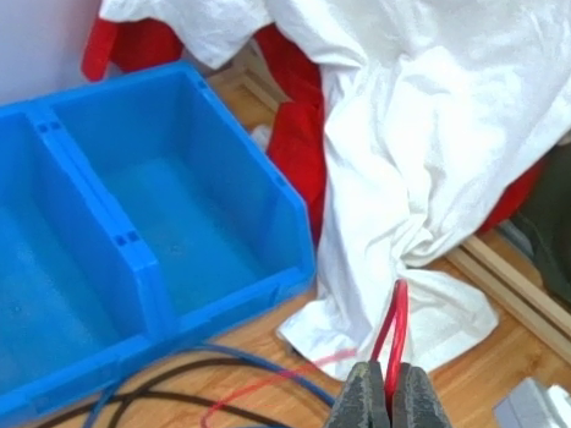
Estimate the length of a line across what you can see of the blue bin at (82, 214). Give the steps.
True size ≈ 24.9 cm
Opposite edges: (27, 102), (151, 361)
Apparent size = √((151 − 27)² + (361 − 102)²) = 287 px
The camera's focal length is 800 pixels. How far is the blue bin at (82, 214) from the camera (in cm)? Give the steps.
Distance = focal length × true size ÷ apparent size = 800 × 24.9 ÷ 287 = 69.4 cm
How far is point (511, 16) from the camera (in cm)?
73.8
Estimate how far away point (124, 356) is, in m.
0.626
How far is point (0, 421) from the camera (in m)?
0.580
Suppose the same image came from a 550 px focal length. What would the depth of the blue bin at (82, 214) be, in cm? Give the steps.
Distance = focal length × true size ÷ apparent size = 550 × 24.9 ÷ 287 = 47.7 cm
